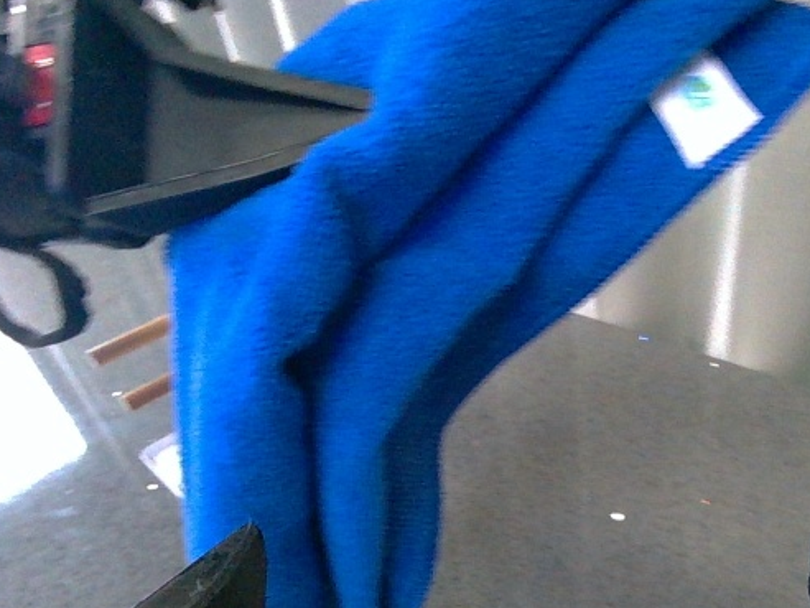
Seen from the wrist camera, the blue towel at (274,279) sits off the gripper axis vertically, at 2.7 centimeters up.
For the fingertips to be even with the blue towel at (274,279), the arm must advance 4.3 centimeters.
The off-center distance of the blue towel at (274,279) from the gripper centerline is 4.6 centimeters to the left.
